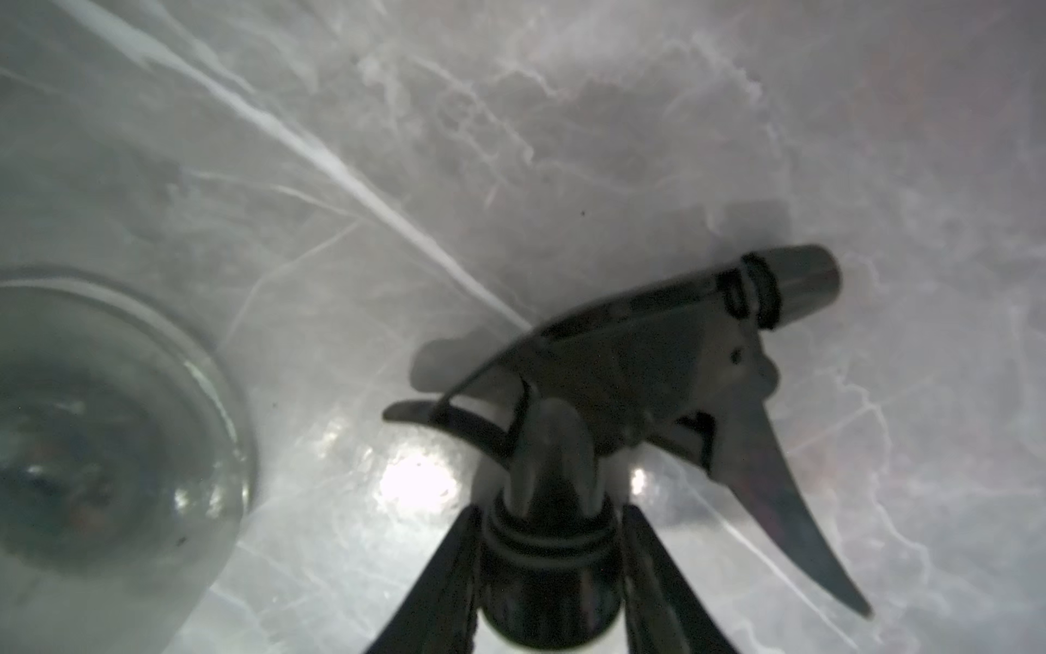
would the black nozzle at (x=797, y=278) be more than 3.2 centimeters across No
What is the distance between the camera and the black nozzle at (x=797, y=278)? 7.6 centimeters
